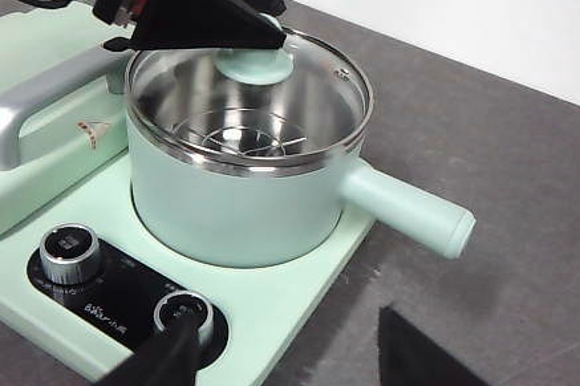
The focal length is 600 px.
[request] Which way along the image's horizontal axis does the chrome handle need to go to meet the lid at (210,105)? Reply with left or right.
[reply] right
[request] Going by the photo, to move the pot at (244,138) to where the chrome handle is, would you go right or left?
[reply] left
